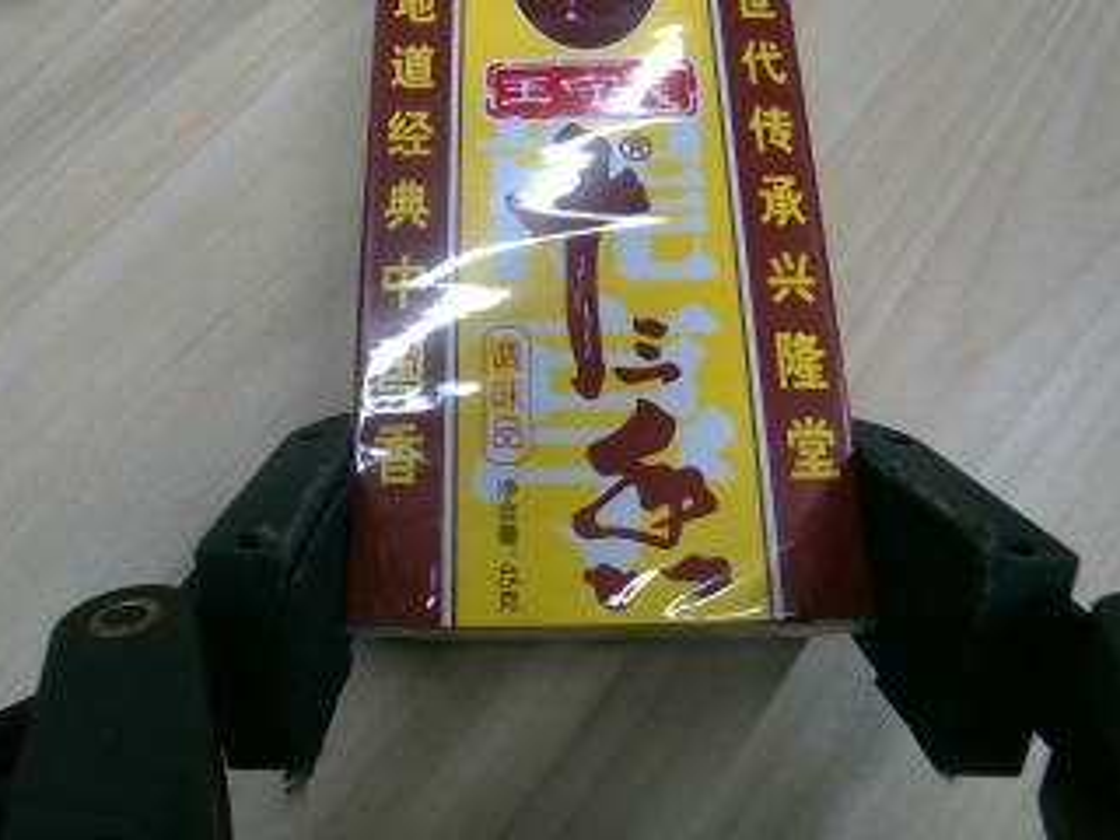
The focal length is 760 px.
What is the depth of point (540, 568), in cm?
7.9
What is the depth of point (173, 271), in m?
0.121
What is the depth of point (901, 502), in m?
0.076
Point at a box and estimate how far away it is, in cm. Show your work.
Pixel: (607, 481)
Opposite edges: (362, 316), (831, 316)
Span in the image = 831 - 362 = 469 px
Physical span ~ 5.4 cm
Depth = focal length * physical span / span in the image = 760 * 5.4 / 469 = 8.8 cm
